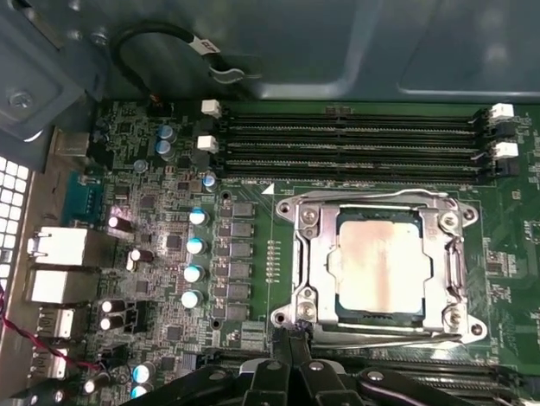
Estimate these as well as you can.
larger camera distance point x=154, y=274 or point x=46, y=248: point x=154, y=274
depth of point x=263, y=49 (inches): 6.4
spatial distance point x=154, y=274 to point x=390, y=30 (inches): 6.3
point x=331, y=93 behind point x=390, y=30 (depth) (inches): 1.9
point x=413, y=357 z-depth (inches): 6.3
